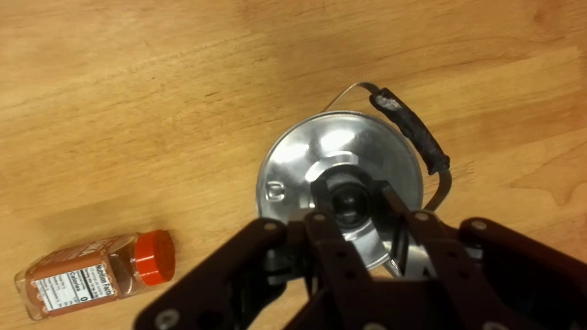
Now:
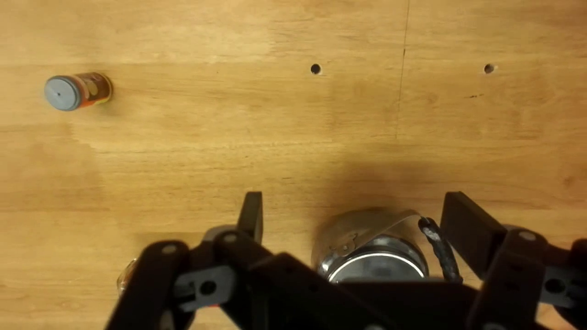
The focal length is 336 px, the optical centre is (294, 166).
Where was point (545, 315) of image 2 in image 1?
[571, 199]
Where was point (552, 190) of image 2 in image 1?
[525, 34]
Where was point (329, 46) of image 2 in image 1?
out of view
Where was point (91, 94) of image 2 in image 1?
out of view
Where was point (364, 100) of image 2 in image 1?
out of view
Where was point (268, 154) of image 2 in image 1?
[179, 68]
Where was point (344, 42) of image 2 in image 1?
out of view
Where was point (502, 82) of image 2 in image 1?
out of view
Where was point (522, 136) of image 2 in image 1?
out of view
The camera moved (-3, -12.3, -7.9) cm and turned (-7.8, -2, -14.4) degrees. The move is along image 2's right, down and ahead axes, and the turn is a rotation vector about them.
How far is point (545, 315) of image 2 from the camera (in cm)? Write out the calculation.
In image 1: (571, 199)
Lens distortion: small
Without the rotation = (571, 199) rotated by (7.8, 2, 14.4) degrees = (574, 224)
Disparity in y = 224 − 315 = -91 px
Pixels from centre = 224 − 166 = 58 px
Depth = (focal length × move down − pixels from centre × move ahead) ÷ disparity = (336 × (-12.3) − 58 × (-7.9)) ÷ (-91) = (-4132.8 − (-458.2)) ÷ (-91) = -3674.6 ÷ (-91) = 40.4 cm
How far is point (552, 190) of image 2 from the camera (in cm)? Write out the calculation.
In image 1: (525, 34)
Lens distortion: small
Without the rotation = (525, 34) rotated by (7.8, 2, 14.4) degrees = (590, 44)
Disparity in y = 44 − 190 = -146 px
Pixels from centre = 44 − 166 = -122 px
Depth = (focal length × move down − pixels from centre × move ahead) ÷ disparity = (336 × (-12.3) − (-122) × (-7.9)) ÷ (-146) = (-4132.8 − 963.8) ÷ (-146) = -5096.6 ÷ (-146) = 34.9 cm
